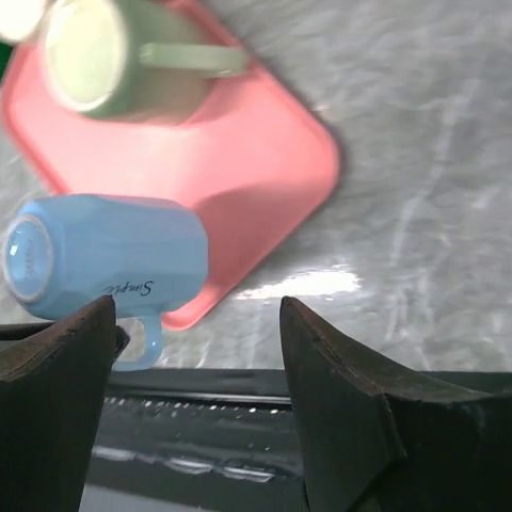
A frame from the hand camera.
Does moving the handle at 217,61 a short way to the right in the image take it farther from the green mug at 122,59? yes
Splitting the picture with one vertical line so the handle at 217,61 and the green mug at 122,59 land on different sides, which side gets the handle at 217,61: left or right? right
